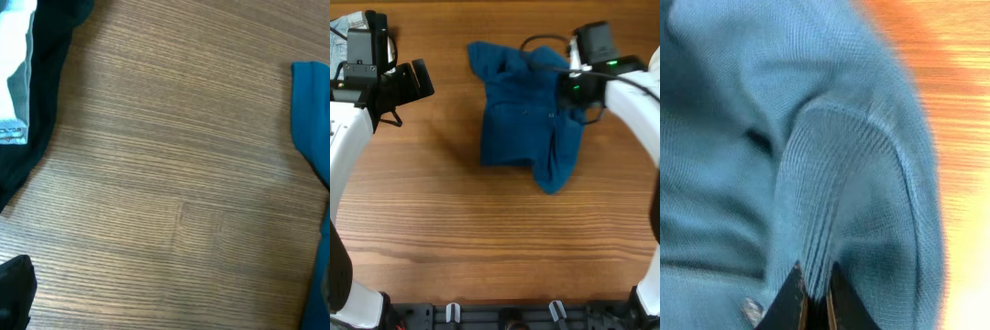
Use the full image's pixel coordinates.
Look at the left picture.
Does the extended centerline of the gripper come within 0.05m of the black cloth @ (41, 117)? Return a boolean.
false
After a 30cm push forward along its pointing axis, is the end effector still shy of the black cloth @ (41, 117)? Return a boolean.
false
